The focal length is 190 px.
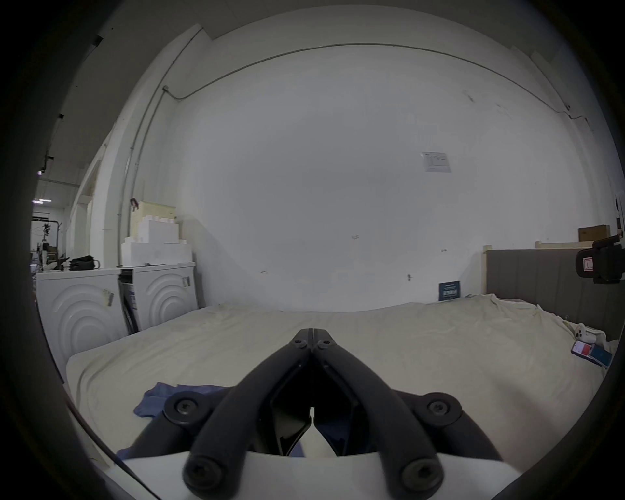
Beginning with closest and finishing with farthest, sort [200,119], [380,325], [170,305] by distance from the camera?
[380,325], [170,305], [200,119]

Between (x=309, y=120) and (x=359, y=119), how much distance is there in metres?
0.391

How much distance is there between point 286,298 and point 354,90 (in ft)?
5.796

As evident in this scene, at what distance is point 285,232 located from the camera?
124.7cm

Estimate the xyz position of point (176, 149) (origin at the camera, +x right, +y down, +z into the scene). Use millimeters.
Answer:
(-1567, -1167, 1528)

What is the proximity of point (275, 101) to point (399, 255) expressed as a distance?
1.648 m

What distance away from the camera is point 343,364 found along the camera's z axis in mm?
71

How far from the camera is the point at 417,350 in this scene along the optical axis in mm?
517

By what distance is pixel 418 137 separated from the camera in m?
1.055

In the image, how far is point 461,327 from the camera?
0.569 meters

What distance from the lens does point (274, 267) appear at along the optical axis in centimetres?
126.1

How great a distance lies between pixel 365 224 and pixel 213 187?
4.179ft

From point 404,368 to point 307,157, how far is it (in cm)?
133.3

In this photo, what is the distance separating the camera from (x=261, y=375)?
0.062 meters

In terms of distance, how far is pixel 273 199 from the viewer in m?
1.267

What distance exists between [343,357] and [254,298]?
132.8 centimetres

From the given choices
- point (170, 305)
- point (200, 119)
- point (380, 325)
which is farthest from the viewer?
point (200, 119)

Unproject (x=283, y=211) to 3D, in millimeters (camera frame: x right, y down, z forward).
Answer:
(-206, -272, 1252)

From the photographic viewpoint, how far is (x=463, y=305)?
80.0 cm

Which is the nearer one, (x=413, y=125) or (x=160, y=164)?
(x=413, y=125)

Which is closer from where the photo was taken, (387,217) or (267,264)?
(387,217)

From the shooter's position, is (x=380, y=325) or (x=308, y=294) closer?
(x=380, y=325)

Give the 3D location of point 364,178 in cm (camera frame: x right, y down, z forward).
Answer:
(34.5, -47.9, 114.3)
